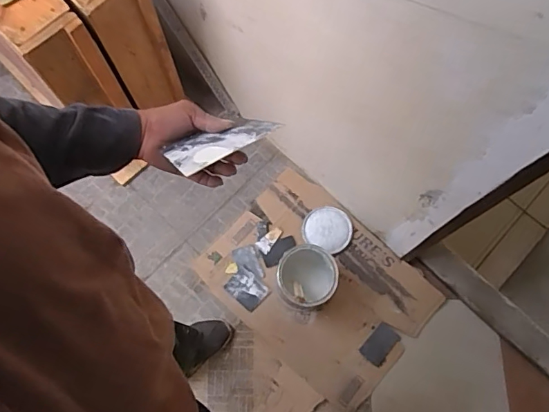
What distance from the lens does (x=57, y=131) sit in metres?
0.534

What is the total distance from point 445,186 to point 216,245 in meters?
0.812

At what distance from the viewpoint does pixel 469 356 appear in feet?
4.946

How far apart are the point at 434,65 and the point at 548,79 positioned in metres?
0.189

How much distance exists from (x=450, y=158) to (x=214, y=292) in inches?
34.73

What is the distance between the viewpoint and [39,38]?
1.022 m

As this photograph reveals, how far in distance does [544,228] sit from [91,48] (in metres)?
1.695

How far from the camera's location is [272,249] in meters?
1.568

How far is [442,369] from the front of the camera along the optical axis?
1493 mm

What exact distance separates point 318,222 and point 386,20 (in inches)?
35.06

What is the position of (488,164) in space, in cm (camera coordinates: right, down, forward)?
(38.5, -7.5, 85.8)

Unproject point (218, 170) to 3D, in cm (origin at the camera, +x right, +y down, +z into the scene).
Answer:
(-7.7, -4.8, 64.9)

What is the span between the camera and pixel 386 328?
1532mm

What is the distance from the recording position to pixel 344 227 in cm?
160.8

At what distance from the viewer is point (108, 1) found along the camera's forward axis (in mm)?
1073

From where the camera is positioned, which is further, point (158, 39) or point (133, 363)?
point (158, 39)

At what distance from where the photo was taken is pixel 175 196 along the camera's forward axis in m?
1.654

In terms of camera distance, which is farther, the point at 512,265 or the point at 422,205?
the point at 512,265

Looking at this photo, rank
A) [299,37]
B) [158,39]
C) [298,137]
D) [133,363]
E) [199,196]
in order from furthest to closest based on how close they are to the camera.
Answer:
[199,196] → [298,137] → [158,39] → [299,37] → [133,363]

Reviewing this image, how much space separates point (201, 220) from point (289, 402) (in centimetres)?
64.5

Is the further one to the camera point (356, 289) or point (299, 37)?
point (356, 289)

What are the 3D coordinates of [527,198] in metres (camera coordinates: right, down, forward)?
(0.967, -0.030, 1.826)

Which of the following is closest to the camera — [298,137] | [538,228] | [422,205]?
[422,205]
